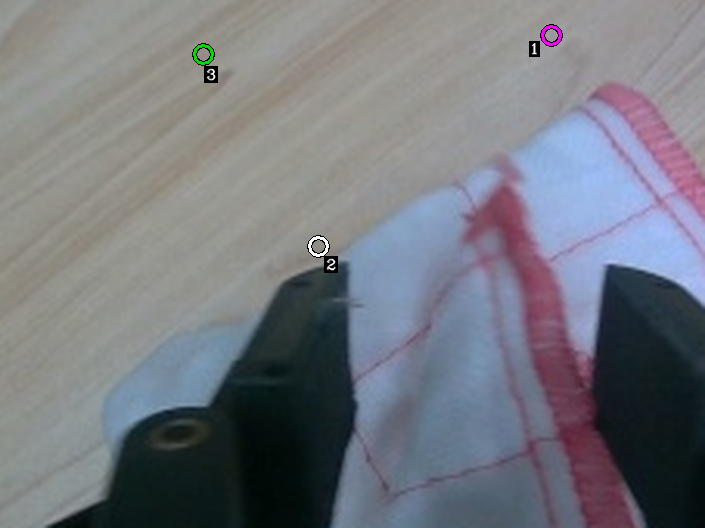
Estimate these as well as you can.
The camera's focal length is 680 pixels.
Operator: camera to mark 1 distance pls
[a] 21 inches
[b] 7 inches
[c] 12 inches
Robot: b
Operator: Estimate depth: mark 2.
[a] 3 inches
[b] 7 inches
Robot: b
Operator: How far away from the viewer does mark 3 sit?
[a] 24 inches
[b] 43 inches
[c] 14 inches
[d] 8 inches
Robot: d
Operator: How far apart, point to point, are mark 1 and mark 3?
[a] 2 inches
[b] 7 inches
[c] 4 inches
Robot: c
